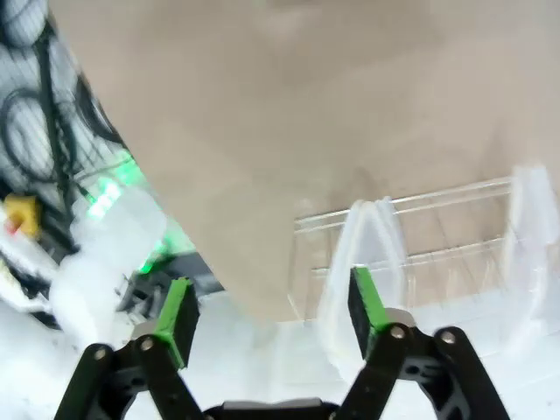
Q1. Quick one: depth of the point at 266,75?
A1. ~253mm.

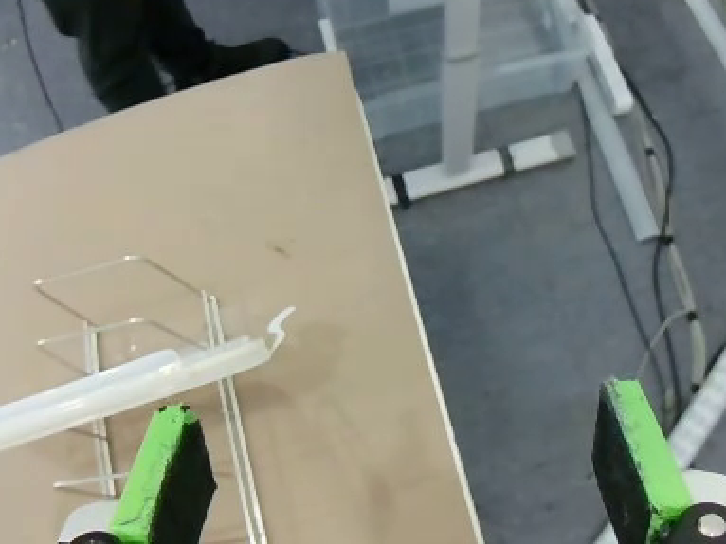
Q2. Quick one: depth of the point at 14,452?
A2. ~416mm.

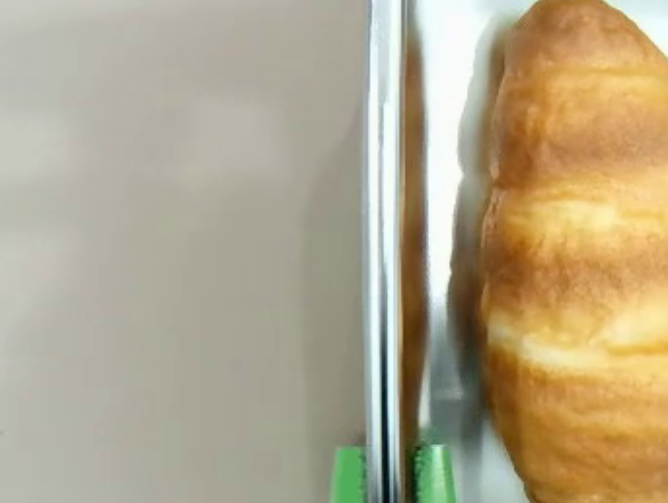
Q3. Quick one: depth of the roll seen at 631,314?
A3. ~119mm.

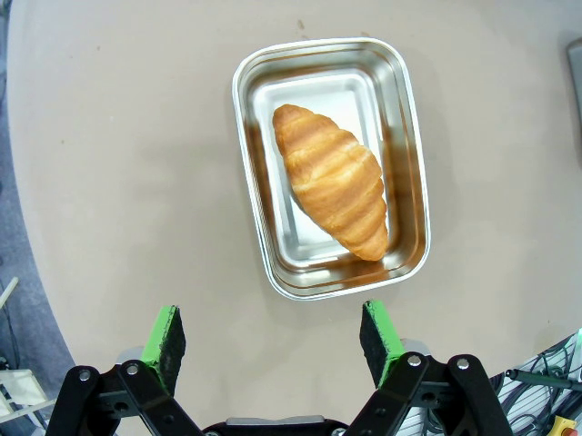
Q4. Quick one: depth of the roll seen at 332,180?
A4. ~249mm.

